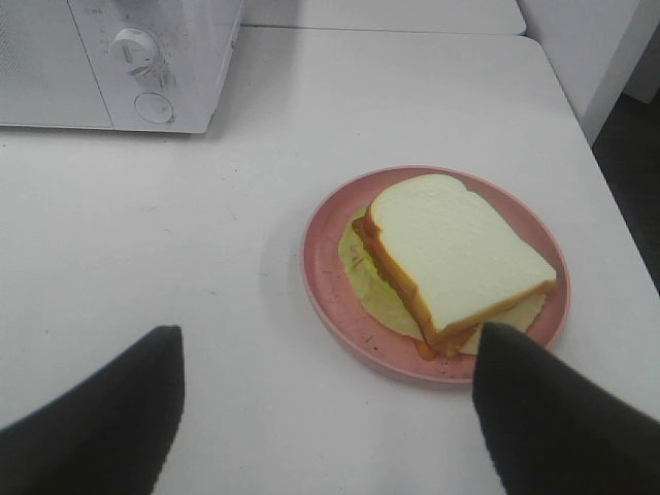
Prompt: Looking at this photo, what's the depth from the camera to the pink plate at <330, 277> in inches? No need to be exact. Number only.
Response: 16

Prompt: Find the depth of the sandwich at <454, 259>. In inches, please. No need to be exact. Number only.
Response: 15

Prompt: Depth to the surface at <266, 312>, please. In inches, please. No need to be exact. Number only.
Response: 16

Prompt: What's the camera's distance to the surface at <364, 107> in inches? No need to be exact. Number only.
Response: 23

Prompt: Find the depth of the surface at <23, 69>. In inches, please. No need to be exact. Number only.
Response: 18

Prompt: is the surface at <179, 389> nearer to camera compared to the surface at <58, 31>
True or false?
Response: true

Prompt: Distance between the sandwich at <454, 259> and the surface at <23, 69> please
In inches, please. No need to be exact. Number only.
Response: 16

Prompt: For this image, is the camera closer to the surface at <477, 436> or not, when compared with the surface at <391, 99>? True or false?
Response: true

